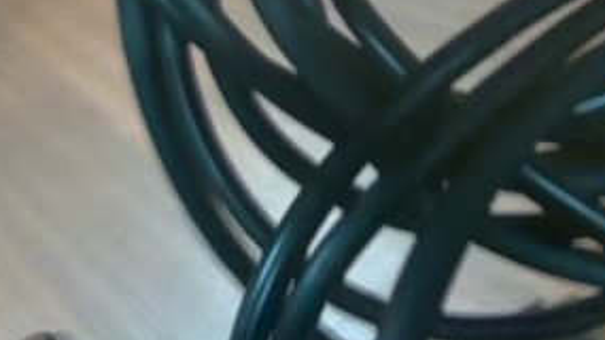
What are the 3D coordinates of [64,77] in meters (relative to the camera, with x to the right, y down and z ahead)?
(-0.168, -0.066, 0.480)

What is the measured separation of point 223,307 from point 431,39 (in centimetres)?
17.9

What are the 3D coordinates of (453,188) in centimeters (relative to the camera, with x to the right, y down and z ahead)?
(1.8, 0.2, 8.3)

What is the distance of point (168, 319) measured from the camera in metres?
0.319

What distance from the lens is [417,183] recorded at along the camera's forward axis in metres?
0.085

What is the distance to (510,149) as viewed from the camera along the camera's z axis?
8.4 cm

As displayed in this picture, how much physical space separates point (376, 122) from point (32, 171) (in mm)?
383

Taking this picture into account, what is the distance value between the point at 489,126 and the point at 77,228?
1.085ft

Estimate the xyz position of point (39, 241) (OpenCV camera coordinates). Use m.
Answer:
(-0.146, 0.039, 0.384)

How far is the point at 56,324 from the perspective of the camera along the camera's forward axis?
341mm

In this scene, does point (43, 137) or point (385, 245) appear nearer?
point (385, 245)

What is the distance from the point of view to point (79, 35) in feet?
1.674

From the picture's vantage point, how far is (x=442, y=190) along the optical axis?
0.276 ft

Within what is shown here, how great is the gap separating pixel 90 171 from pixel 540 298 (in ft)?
0.857

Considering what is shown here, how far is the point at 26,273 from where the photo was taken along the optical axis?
37.1cm

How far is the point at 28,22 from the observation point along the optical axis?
1.822 ft

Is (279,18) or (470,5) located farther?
(470,5)

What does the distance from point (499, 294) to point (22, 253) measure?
0.839 feet

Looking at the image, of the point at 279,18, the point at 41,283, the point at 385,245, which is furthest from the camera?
the point at 41,283

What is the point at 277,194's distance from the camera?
0.337m

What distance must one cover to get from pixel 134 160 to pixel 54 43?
17.7cm

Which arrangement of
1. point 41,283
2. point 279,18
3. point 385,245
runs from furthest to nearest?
1. point 41,283
2. point 385,245
3. point 279,18

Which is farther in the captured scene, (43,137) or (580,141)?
(43,137)
